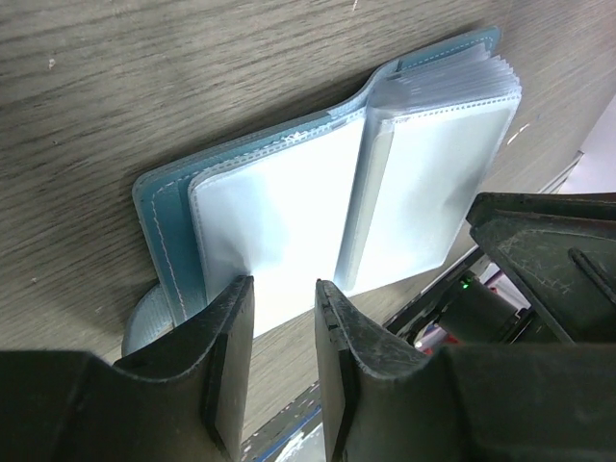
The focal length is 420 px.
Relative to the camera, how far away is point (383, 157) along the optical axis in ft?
0.455

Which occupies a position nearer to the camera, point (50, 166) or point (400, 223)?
point (50, 166)

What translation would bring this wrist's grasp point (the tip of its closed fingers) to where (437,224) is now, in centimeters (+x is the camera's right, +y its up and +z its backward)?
(6.5, 2.2, -3.3)

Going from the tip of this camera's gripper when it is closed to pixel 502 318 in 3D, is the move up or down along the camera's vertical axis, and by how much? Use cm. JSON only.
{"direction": "down", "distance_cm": 6.4}

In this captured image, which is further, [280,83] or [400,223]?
[400,223]

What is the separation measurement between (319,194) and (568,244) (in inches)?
3.85

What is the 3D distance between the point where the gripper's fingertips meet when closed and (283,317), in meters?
0.032

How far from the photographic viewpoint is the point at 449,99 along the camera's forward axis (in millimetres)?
137

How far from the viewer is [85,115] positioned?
0.080 m

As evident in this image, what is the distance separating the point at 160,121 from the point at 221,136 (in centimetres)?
1.9

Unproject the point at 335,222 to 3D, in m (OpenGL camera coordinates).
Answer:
(0.010, 0.003, -0.153)

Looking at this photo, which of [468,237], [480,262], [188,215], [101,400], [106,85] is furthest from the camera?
[480,262]

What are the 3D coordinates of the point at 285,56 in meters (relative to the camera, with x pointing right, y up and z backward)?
(-0.006, 0.046, -0.108)

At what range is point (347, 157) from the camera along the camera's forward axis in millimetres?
133

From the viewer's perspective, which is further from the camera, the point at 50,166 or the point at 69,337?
the point at 69,337

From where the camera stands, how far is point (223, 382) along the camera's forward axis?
8.0cm

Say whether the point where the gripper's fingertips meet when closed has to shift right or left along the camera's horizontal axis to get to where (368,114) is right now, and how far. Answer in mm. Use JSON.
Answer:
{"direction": "right", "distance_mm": 28}

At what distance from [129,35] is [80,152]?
2.6 centimetres

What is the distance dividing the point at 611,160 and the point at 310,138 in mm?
596

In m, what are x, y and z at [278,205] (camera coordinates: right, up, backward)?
(-0.009, 0.008, -0.127)

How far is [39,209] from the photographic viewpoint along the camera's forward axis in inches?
3.33

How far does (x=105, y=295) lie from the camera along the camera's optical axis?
4.42 inches

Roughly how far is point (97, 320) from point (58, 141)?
0.189ft

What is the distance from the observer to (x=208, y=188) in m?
0.105

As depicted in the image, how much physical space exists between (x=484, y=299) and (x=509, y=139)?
179mm

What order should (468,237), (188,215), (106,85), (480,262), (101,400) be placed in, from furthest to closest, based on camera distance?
(480,262), (468,237), (188,215), (106,85), (101,400)

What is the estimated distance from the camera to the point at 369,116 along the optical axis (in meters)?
0.130
